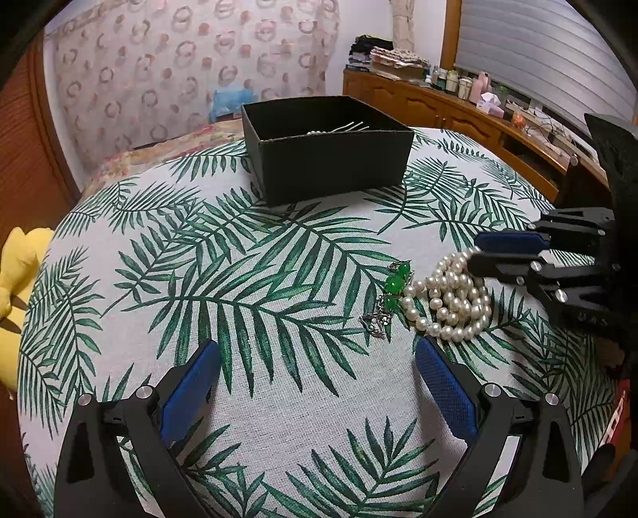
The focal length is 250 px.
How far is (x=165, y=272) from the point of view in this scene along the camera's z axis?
0.14m

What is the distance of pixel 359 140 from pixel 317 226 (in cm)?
7.3

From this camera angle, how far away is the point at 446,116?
3.458ft

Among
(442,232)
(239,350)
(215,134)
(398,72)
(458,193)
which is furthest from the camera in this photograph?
(398,72)

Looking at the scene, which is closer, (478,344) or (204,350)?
(204,350)

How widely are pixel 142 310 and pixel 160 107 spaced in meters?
2.02

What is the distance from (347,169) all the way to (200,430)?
197 millimetres

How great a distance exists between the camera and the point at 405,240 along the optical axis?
0.17 metres

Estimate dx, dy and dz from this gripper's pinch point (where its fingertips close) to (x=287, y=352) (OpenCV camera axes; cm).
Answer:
(-1.6, 0.6, -1.3)

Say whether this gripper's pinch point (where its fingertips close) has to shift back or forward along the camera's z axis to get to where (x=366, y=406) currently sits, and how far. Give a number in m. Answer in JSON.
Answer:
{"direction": "back", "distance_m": 0.028}

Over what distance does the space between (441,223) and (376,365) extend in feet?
0.44

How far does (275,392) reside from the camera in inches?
4.14

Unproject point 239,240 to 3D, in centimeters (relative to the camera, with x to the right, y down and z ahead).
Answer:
(-5.5, -2.1, 16.3)

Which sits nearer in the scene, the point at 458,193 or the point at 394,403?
the point at 394,403

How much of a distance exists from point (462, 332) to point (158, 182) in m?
0.31

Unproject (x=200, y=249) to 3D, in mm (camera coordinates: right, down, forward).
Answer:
(-83, -15, 157)

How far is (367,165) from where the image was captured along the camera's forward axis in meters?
0.18

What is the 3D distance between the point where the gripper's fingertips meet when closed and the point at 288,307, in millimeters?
23

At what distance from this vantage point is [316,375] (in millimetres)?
111

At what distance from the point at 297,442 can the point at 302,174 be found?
16.8cm

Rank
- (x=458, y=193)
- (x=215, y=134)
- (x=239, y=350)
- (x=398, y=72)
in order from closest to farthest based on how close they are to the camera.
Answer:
(x=239, y=350) → (x=458, y=193) → (x=215, y=134) → (x=398, y=72)

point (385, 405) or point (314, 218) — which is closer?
point (385, 405)

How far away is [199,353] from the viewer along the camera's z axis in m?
0.10

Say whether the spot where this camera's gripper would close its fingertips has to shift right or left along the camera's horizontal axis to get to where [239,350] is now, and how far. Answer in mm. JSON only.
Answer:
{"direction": "left", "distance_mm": 41}

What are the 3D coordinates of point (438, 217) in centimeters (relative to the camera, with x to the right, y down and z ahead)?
(10.2, -4.6, 18.9)

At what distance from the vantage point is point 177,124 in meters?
1.44

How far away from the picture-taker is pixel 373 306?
0.446 ft
